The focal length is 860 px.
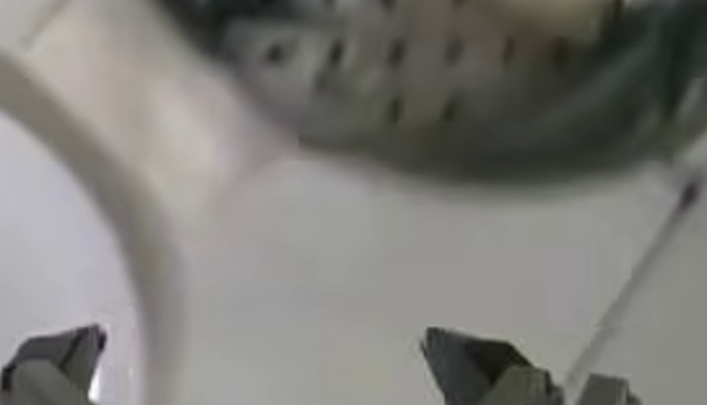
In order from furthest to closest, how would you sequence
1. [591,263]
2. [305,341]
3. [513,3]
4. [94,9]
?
[591,263]
[305,341]
[513,3]
[94,9]

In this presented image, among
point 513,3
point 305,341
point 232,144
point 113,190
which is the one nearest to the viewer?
point 232,144

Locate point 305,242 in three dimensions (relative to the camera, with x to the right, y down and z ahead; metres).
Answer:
(-0.029, 0.022, 0.490)

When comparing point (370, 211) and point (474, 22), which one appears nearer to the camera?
point (474, 22)

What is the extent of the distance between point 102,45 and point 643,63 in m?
0.21

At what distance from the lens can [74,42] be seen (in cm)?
24.7

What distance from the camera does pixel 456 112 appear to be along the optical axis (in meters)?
0.35

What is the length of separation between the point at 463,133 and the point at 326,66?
62 millimetres

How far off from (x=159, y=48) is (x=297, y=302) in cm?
26.4

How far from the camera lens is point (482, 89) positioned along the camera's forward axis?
1.165 feet

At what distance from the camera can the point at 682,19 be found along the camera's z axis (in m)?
0.34

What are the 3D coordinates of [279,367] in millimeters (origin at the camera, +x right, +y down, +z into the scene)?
(-44, 93, 496)

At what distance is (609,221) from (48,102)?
34.3cm

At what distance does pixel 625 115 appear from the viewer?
0.33m

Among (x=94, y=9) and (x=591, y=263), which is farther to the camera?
(x=591, y=263)

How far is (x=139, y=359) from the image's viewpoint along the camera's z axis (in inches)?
17.46

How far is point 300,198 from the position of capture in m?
0.48

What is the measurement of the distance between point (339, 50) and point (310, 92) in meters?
0.02

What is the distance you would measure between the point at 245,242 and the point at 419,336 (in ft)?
0.40

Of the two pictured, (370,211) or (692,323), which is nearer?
(370,211)

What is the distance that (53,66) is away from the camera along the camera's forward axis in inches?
9.77

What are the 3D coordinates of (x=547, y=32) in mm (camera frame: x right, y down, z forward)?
(76, -69, 359)

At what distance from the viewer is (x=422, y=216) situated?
51.3cm
